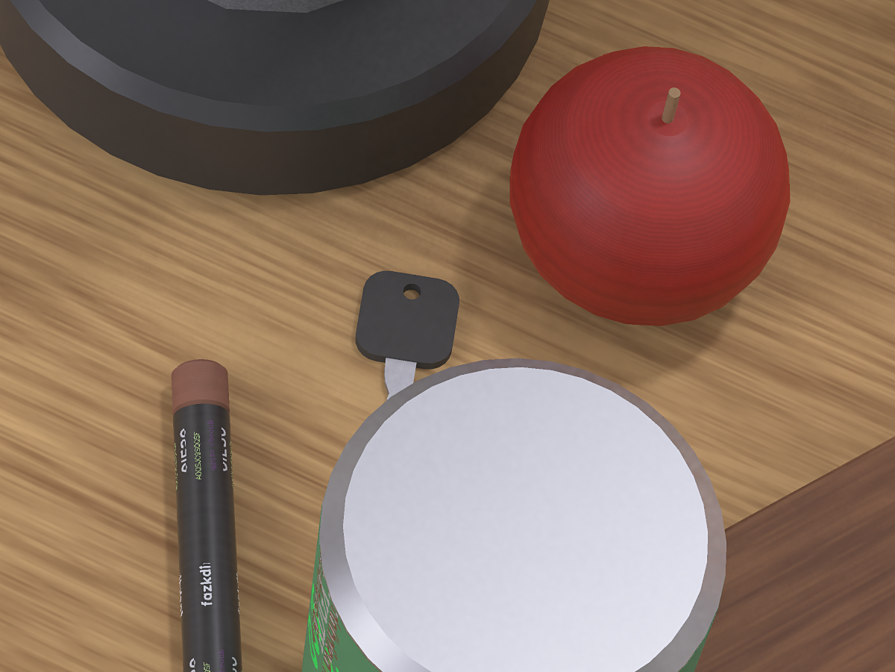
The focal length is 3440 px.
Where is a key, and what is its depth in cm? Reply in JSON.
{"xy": [406, 325], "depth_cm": 75.9}
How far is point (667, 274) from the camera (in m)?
0.728
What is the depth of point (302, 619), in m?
0.726
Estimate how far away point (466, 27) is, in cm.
75.9
